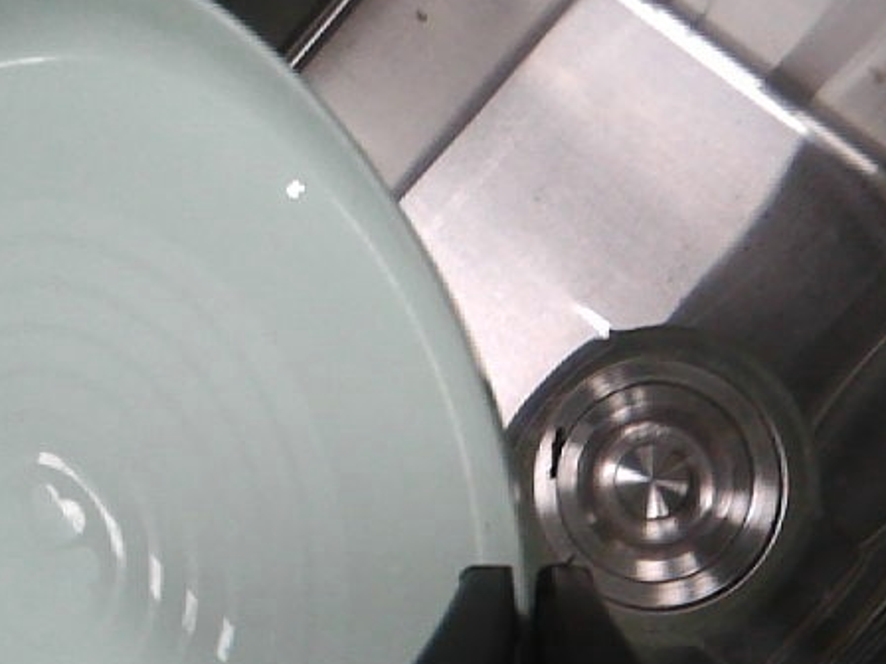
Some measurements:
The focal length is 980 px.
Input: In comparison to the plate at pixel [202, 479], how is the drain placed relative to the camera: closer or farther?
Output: farther
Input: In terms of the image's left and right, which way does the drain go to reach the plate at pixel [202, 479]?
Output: left
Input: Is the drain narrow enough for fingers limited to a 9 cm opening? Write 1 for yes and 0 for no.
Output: 0
